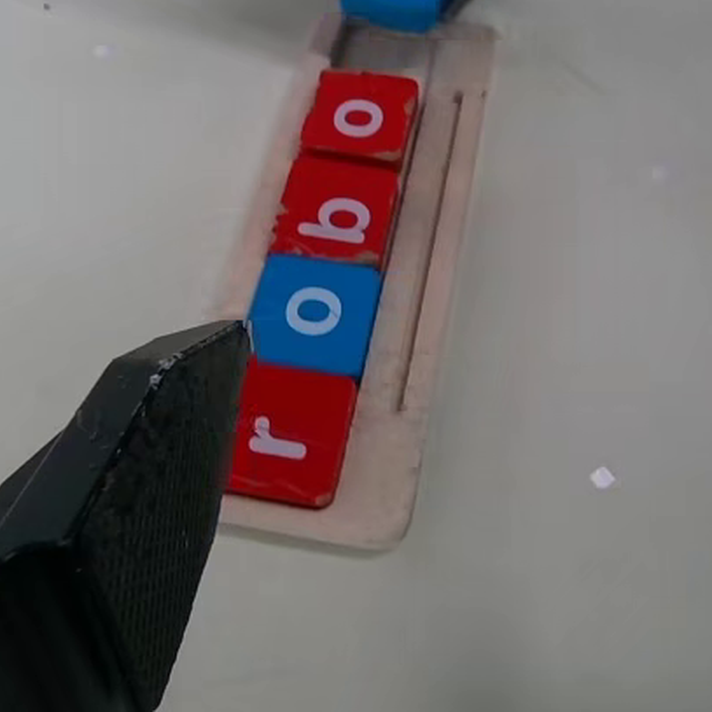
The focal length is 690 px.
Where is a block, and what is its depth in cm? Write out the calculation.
Position in the image: (314, 308)
Edge pixels: (252, 304), (371, 324)
Size in the image = √((371 − 252)² + (324 − 304)²) = 121 px
Physical size ≈ 3.1 cm
Distance from the camera = focal length × physical size / size in the image = 690 × 3.1 / 121 = 17.7 cm
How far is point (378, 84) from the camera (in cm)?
21.0
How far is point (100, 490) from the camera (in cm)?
6.1
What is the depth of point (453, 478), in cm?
17.0
